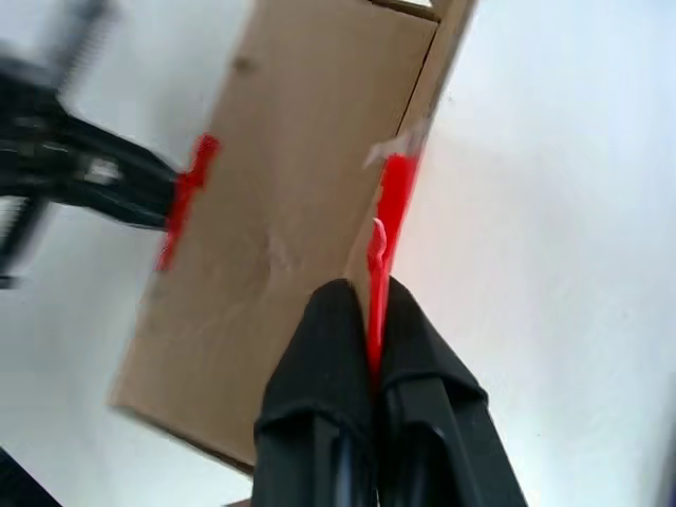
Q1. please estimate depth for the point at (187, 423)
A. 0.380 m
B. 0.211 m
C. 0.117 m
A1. C

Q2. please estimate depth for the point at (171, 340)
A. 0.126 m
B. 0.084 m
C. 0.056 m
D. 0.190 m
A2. A

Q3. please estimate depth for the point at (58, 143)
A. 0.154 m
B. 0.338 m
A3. A

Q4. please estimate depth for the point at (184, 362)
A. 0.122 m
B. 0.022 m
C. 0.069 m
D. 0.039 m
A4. A

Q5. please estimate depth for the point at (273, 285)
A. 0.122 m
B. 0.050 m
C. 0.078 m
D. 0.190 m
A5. A

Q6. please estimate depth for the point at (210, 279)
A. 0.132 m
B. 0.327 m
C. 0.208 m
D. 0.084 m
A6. A

